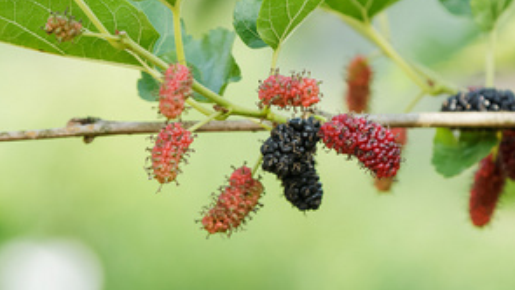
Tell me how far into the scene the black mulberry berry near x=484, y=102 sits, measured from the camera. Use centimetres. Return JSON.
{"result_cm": 37.1}
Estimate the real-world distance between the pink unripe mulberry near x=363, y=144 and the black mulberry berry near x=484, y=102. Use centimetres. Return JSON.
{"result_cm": 6.0}
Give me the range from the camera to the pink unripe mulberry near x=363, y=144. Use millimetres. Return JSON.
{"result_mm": 326}
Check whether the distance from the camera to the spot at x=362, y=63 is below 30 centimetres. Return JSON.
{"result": false}
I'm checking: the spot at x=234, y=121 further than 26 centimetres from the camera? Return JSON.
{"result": true}
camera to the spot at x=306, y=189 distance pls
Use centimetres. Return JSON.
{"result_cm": 33.1}
